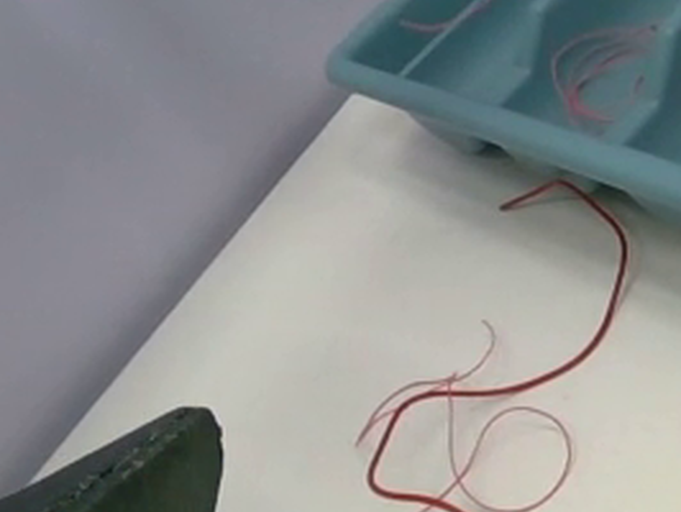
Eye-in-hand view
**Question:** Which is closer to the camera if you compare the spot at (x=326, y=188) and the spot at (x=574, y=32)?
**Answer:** The spot at (x=574, y=32)

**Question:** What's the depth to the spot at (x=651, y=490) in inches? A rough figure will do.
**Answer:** 17 in

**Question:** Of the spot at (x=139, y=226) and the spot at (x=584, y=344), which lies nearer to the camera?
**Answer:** The spot at (x=584, y=344)

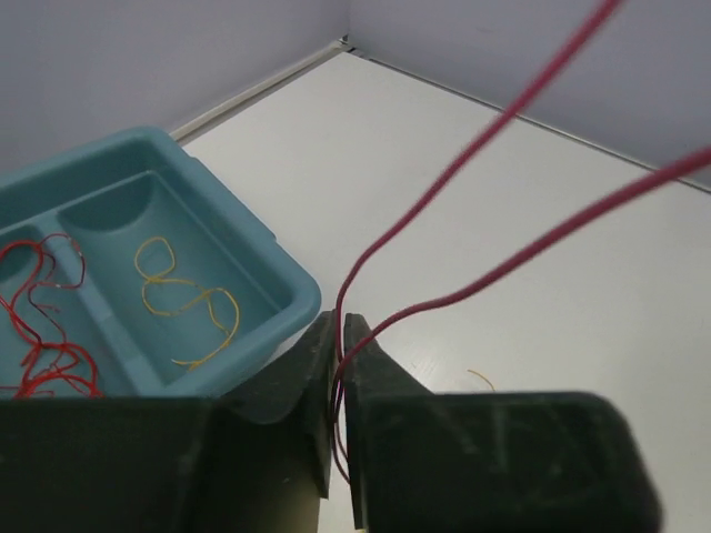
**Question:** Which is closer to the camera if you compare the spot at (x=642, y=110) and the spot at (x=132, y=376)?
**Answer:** The spot at (x=132, y=376)

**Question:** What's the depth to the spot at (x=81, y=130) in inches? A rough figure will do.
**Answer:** 20 in

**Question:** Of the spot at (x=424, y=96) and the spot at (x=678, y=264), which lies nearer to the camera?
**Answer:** The spot at (x=678, y=264)

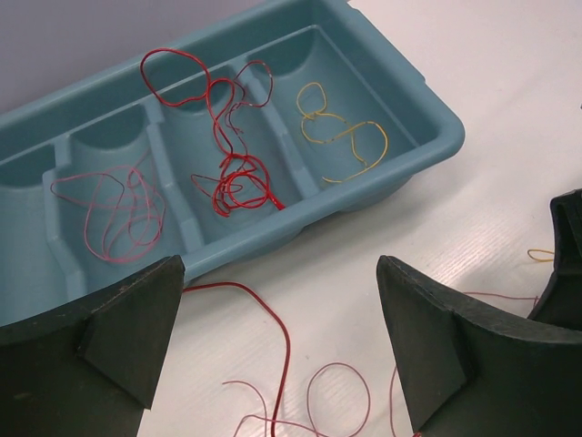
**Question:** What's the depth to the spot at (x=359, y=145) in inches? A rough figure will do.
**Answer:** 16 in

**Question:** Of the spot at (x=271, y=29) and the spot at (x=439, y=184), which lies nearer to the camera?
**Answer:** The spot at (x=439, y=184)

